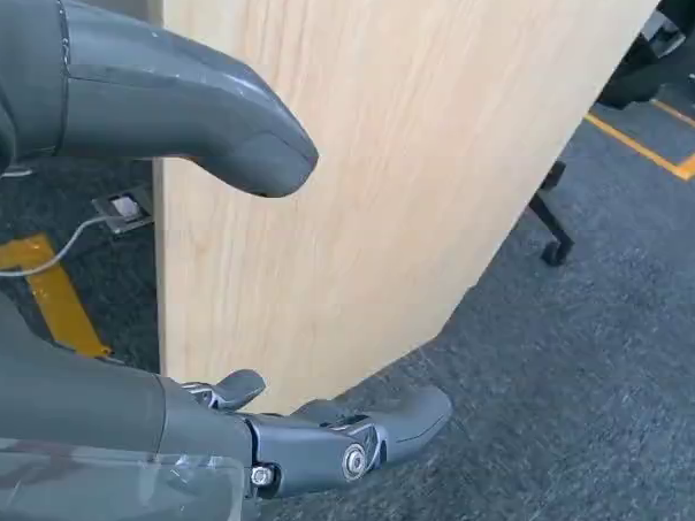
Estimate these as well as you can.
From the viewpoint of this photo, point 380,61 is 0.35 metres away.
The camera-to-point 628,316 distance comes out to 1.22 metres.
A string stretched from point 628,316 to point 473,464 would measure 0.63 metres.
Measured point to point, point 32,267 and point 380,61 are 0.80 metres apart.
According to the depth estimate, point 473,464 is 0.84 metres from the camera.
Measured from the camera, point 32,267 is 0.87 metres away.
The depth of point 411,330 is 0.86 metres.
